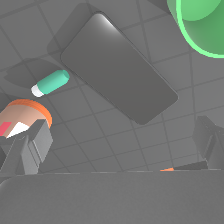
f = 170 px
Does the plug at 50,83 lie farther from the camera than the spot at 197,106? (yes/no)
No.
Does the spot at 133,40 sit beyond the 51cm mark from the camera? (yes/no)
No.
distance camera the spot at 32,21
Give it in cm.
About 19.8cm.
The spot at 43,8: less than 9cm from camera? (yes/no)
No.
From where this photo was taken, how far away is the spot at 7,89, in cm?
About 24.8cm.
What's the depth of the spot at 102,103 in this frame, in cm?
About 25.9cm.
